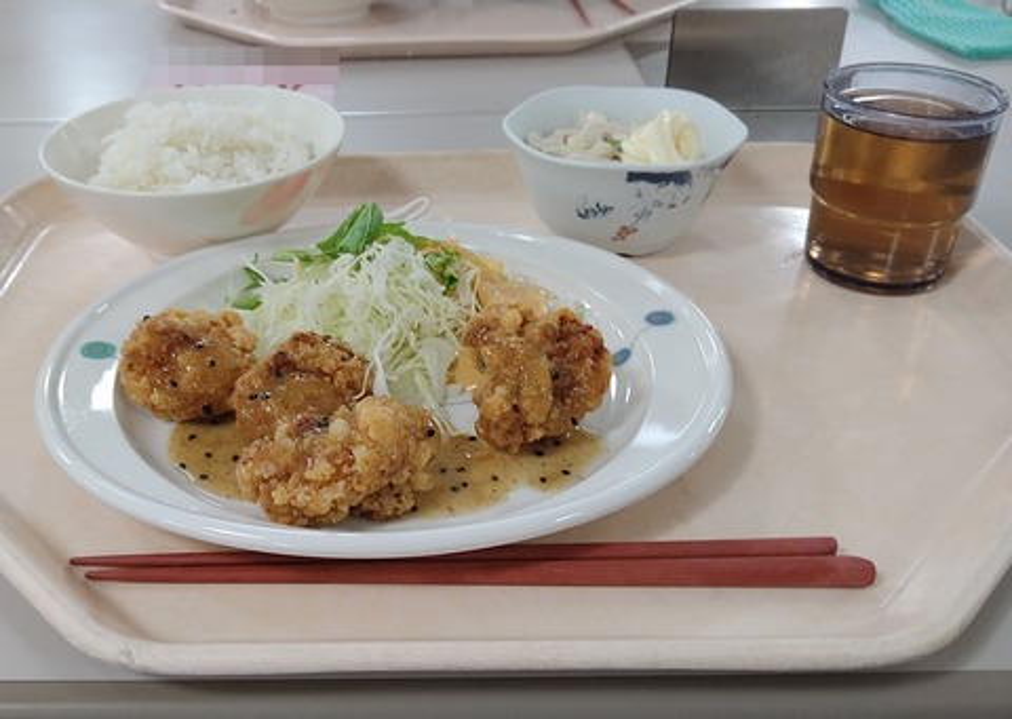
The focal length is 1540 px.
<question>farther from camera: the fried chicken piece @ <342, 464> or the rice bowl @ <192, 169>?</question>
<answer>rice bowl</answer>
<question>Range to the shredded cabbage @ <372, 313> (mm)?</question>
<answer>574</answer>
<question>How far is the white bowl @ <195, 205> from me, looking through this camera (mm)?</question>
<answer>593</answer>
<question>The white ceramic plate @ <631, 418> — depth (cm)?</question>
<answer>53.0</answer>
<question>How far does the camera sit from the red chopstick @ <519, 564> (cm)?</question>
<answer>46.9</answer>
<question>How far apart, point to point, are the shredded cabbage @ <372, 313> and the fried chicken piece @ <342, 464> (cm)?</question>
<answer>11.3</answer>
